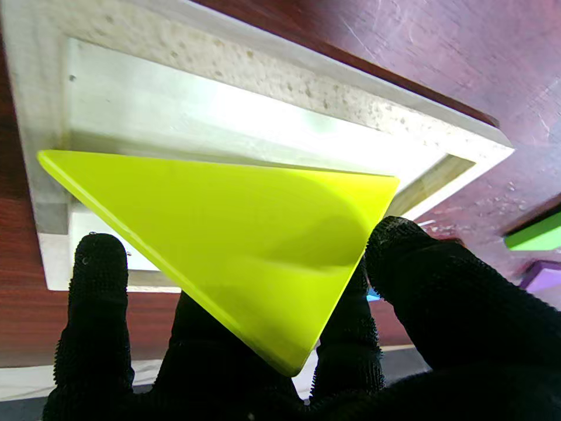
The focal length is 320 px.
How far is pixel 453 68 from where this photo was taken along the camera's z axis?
103mm

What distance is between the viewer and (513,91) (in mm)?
116

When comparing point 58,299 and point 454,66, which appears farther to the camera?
point 58,299

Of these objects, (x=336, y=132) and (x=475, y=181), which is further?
(x=475, y=181)

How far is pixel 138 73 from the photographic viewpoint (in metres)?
0.080

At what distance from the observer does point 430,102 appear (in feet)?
0.358

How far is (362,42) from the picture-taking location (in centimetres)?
9.0

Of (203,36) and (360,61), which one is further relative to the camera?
(360,61)

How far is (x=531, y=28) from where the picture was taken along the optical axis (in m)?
0.096

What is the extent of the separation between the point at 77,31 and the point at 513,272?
0.388m

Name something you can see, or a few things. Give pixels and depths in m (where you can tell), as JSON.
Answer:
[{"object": "yellow triangle", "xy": [234, 235]}, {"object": "tray", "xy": [264, 99], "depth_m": 0.095}]

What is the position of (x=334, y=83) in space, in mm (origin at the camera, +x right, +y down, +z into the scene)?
(14, -34, 87)

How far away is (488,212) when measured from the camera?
0.199 m

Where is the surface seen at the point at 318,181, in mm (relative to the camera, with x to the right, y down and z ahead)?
(14, -11, 120)

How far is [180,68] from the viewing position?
77 millimetres

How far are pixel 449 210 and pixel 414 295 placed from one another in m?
0.134

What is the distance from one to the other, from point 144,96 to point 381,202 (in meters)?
0.097
